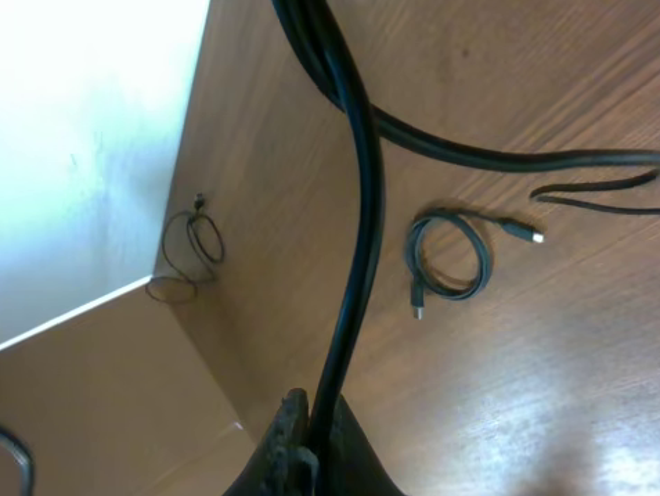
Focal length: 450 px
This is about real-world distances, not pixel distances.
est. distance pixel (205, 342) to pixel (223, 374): 8.3 cm
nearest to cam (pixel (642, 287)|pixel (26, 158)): pixel (642, 287)
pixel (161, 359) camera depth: 102.9 cm
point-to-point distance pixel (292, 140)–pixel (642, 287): 37.5 cm
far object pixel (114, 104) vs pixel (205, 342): pixel (205, 342)
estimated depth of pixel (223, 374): 101.6 cm
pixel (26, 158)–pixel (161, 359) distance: 57.9 cm
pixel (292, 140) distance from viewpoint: 53.4 cm
